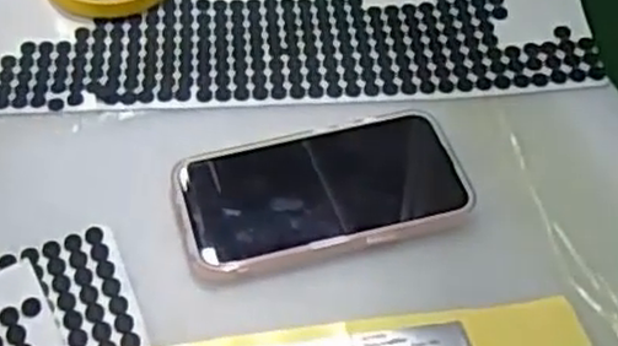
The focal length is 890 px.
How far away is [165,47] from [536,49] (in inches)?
8.84

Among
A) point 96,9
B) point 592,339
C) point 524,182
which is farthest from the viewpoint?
point 96,9

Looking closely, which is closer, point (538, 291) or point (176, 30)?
point (538, 291)

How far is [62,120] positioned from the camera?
1.649 feet

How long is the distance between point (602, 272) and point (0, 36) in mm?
371

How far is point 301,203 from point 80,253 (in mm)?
117

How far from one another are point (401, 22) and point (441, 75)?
0.052m

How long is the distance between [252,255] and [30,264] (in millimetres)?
113

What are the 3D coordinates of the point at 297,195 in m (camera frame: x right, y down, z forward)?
(-0.006, 0.012, 0.467)

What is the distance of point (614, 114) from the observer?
51.8 centimetres

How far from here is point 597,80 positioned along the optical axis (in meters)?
0.532

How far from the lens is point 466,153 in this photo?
0.501 meters

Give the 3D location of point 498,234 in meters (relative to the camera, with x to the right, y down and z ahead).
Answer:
(0.096, 0.032, 0.470)

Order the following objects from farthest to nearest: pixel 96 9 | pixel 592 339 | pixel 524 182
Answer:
pixel 96 9 → pixel 524 182 → pixel 592 339

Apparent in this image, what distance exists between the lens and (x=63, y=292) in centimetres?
43.5

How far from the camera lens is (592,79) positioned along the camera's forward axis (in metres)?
0.532

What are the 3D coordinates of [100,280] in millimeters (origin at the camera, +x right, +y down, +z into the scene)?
(-105, 54, 441)

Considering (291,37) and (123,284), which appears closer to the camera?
(123,284)

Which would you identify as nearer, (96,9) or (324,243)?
(324,243)

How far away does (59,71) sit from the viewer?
0.531 meters

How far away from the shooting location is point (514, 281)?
1.489 ft

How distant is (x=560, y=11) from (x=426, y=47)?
8.4 centimetres

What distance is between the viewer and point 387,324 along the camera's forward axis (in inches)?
16.76
